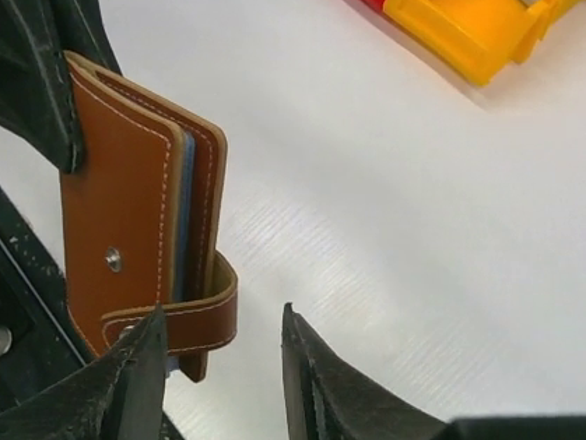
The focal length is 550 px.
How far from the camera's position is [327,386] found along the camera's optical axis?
92mm

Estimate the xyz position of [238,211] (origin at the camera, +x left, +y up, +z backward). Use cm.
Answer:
(5.0, 0.7, -49.4)

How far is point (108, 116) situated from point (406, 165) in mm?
365

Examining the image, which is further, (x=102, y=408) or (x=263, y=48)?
(x=263, y=48)

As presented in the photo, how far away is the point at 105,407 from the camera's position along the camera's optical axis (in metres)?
0.082

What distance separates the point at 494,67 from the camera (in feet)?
1.547

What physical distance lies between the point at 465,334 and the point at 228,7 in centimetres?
39.9

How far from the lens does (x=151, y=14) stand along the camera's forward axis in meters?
0.594

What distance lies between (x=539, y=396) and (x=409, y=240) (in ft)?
0.492

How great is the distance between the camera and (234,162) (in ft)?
1.684

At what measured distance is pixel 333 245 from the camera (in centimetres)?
47.0

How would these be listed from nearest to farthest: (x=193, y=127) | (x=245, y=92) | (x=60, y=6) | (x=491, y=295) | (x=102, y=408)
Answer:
(x=102, y=408) → (x=193, y=127) → (x=60, y=6) → (x=491, y=295) → (x=245, y=92)

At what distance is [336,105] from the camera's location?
0.520m

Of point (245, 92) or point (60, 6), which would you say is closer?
point (60, 6)

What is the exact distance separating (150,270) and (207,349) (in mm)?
32

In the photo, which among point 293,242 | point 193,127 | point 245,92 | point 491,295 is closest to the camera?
point 193,127

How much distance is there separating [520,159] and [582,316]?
136 millimetres

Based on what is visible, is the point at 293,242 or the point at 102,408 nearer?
the point at 102,408

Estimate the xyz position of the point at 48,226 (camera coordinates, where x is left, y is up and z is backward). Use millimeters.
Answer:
(238, -6, -517)

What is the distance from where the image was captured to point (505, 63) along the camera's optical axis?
47.2cm

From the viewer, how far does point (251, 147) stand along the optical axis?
0.516 meters

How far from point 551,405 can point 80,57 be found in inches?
15.34

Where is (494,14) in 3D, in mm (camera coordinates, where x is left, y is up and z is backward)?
(-181, 185, -522)
